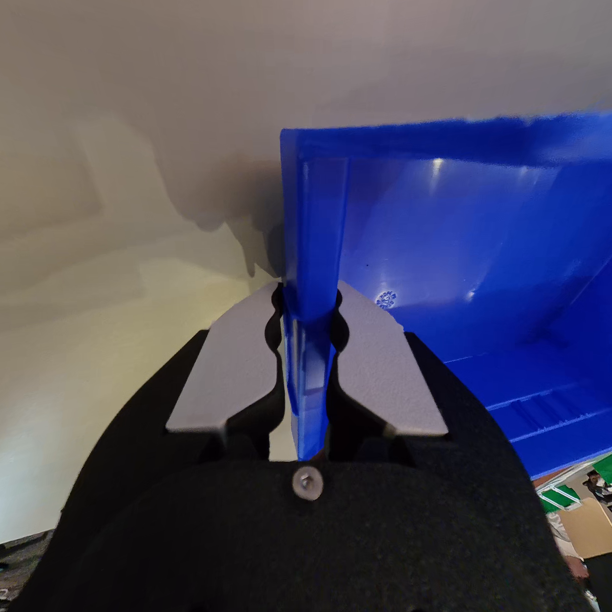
### How far is the spot at pixel <108, 316> from me, looking through this camera? (in cm)
14 cm

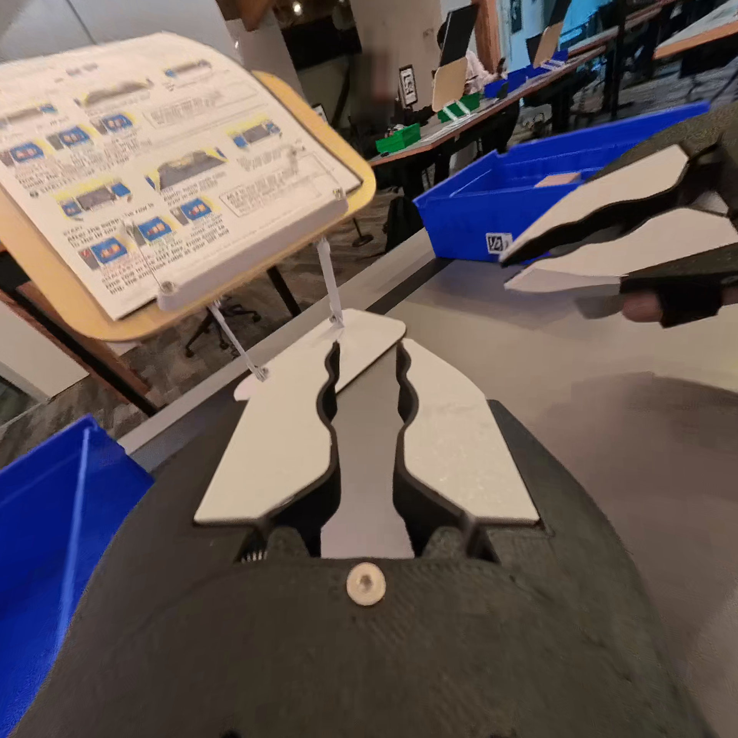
### How far is the spot at pixel <526, 138> from me, looking through this camera? (in cm)
349 cm

